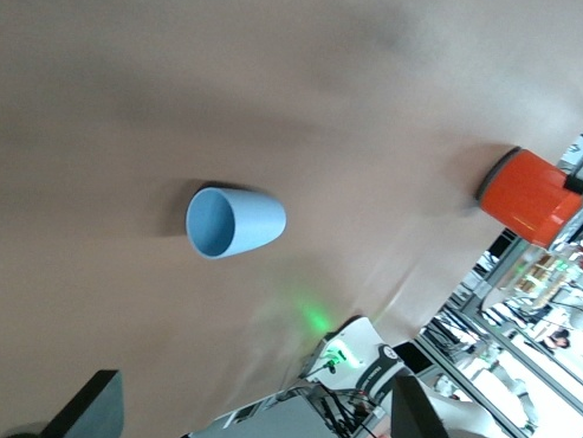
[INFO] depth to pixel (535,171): 43 in.
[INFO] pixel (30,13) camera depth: 12 in.
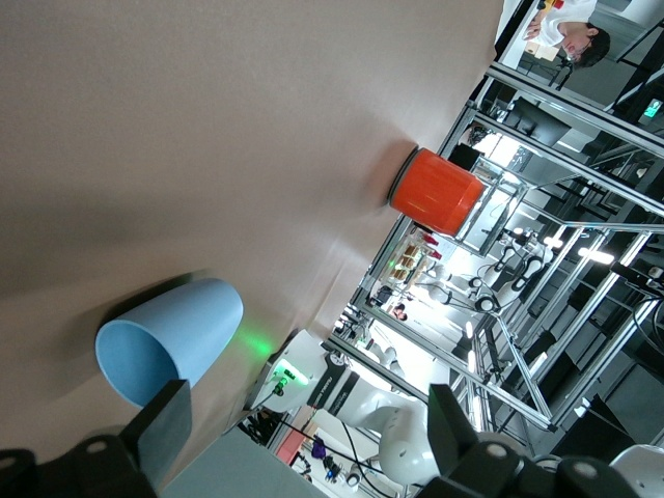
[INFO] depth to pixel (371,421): 36 in.
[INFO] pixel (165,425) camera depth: 5 in.
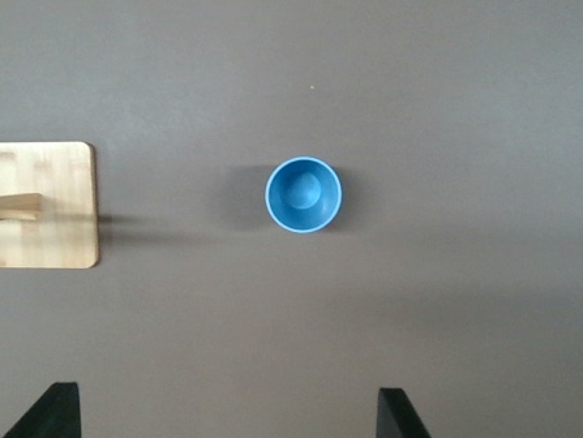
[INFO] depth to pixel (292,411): 26 in.
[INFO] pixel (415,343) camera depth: 26 in.
